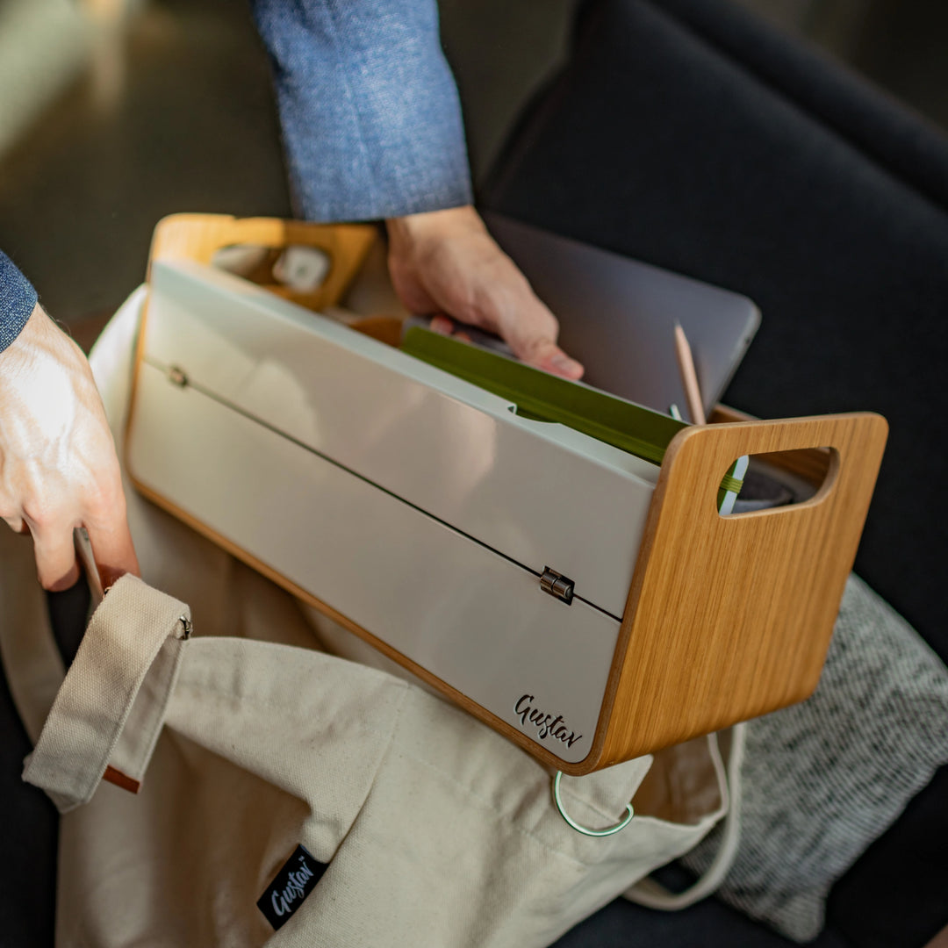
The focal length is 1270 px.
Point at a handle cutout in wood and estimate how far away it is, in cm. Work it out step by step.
Position in the image: (781, 480)
Edges: (718, 499), (838, 463)
Size in pixels = sqrt((838 - 718)**2 + (499 - 463)**2) = 125 px
Real size ~ 6.1 cm
Depth = focal length * real size / size in pixels = 1270 * 6.1 / 125 = 62.0 cm
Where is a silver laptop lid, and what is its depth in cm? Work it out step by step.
Position in the image: (632, 316)
Edges: (484, 219), (733, 372)
Size in pixels = sqrt((733 - 484)**2 + (372 - 219)**2) = 292 px
Real size ~ 15.9 cm
Depth = focal length * real size / size in pixels = 1270 * 15.9 / 292 = 69.2 cm
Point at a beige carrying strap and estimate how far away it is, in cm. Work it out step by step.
Position in the image: (111, 695)
Edges: (59, 808), (161, 592)
Size in pixels = sqrt((161 - 59)**2 + (808 - 592)**2) = 239 px
Real size ~ 10.3 cm
Depth = focal length * real size / size in pixels = 1270 * 10.3 / 239 = 54.7 cm
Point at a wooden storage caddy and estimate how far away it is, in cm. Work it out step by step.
Position in the image: (688, 561)
Edges: (154, 243), (825, 647)
Size in pixels = sqrt((825 - 154)**2 + (647 - 243)**2) = 783 px
Real size ~ 34.4 cm
Depth = focal length * real size / size in pixels = 1270 * 34.4 / 783 = 55.8 cm
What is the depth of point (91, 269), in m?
0.76
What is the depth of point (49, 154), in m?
0.72
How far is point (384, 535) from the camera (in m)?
0.59
